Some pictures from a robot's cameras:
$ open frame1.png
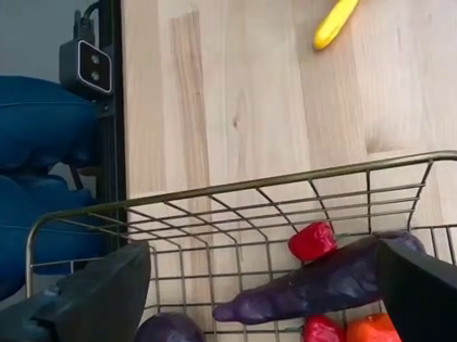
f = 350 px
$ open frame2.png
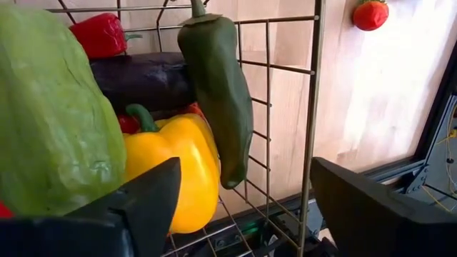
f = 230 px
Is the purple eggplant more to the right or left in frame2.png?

left

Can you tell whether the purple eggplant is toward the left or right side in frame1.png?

right

